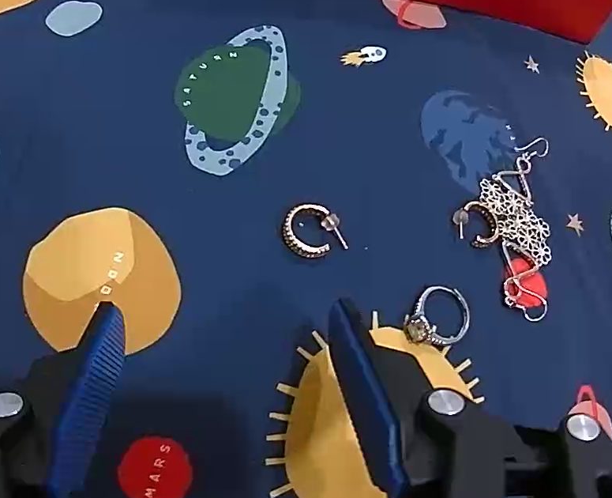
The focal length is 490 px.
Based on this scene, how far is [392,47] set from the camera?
8.07 inches

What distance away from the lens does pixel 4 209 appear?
0.429ft

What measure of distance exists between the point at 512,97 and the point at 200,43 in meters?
0.148

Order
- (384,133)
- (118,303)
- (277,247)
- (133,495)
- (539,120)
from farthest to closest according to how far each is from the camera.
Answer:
1. (539,120)
2. (384,133)
3. (277,247)
4. (118,303)
5. (133,495)

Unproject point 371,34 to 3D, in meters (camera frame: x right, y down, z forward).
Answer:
(0.033, -0.096, 0.205)

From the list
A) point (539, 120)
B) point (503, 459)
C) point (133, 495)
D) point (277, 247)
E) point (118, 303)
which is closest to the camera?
point (503, 459)

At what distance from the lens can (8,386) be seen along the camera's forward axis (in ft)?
0.365

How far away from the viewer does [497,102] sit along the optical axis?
0.208 m

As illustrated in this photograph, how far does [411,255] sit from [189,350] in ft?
0.256

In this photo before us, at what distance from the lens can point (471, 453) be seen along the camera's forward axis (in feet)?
0.233

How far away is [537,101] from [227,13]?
15.7cm

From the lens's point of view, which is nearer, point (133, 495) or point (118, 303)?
point (133, 495)

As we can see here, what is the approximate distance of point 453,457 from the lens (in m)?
0.071

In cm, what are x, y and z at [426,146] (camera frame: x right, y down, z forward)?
(4.8, -3.9, 18.4)

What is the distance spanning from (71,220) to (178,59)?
0.079 m

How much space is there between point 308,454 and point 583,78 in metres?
0.249

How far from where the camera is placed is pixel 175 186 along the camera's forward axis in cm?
15.0

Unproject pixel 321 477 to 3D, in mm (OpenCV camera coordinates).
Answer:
(6, 64, 125)

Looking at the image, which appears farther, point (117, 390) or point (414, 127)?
point (414, 127)

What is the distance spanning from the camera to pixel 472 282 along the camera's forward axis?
0.163m

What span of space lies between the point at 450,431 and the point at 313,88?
142mm

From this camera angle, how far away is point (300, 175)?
164mm
